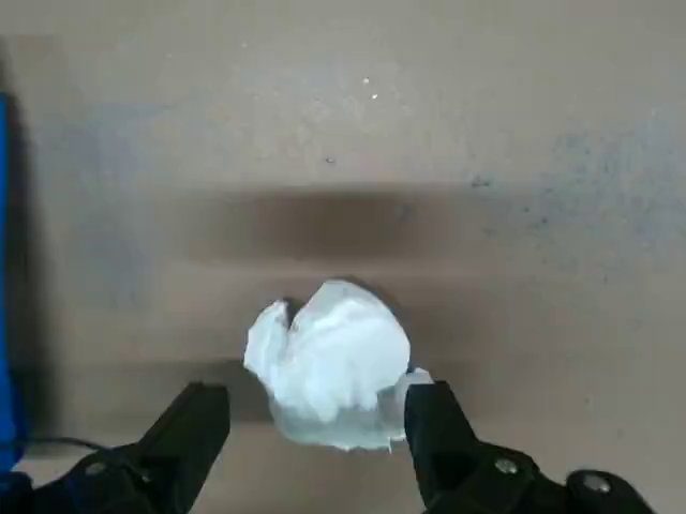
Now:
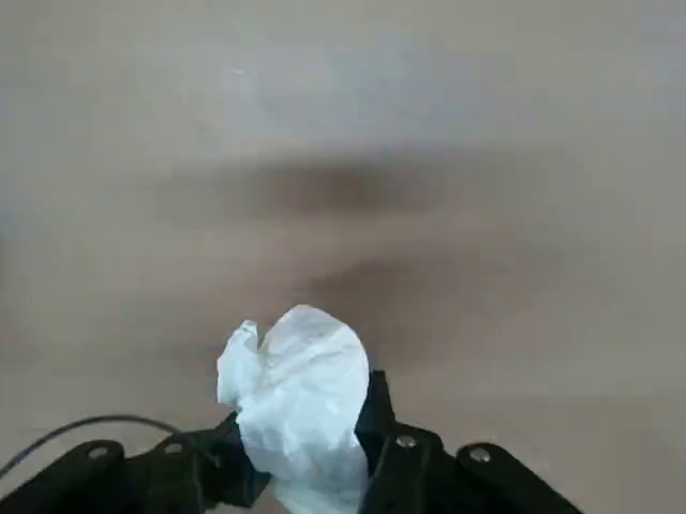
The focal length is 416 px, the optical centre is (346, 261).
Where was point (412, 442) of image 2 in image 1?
on the gripper
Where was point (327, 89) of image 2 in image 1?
[553, 178]
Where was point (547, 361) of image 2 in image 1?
out of view
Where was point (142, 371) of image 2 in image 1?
[278, 474]
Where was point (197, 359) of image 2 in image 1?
[346, 467]
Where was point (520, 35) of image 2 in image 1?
out of view
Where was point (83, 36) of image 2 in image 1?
[293, 101]
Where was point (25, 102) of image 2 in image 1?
[215, 165]
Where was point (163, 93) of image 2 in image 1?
[369, 168]
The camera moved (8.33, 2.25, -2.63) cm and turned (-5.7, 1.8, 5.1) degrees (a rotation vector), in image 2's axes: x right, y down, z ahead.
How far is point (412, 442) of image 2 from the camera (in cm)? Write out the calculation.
Match in image 1: it moves with the camera, so can't triangulate
Depth by eye ≈ 10.1 cm
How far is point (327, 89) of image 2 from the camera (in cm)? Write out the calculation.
Match in image 1: (553, 178)
Lens distortion: small
Corrected for the turn = (553, 178) rotated by (5.7, -1.8, -5.1) degrees = (532, 118)
Disparity in x = 532 - 327 = 205 px
Pixels from centre = 532 - 346 = 186 px
Depth = (focal length × move right - pixels from centre × move ahead) / disparity = (416 × 8.33 - 186 × (-2.63)) / 205 = (3465.28 - (-489.18)) / 205 = 3954.46 / 205 = 19.3 cm
